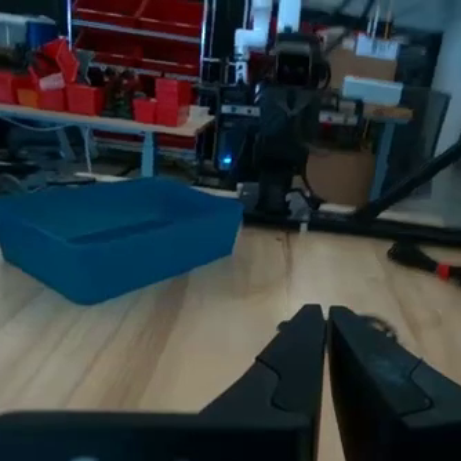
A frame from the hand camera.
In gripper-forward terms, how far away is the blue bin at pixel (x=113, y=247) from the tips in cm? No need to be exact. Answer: Approximately 33 centimetres.
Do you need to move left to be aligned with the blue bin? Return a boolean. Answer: true
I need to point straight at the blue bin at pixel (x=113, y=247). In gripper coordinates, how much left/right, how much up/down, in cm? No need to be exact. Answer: 19 centimetres to the left, then 9 centimetres down.
